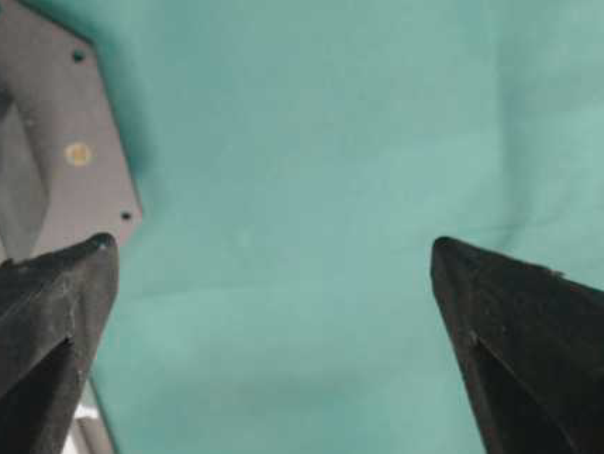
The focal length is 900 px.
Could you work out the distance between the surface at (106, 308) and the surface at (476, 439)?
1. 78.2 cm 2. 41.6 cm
2
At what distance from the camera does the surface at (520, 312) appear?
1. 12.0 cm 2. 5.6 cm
1
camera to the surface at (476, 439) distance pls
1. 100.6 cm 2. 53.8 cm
2
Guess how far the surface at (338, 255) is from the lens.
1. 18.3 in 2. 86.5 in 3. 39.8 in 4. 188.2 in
1
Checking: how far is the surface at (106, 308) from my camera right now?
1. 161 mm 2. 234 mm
1
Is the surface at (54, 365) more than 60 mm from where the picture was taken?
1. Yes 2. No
1
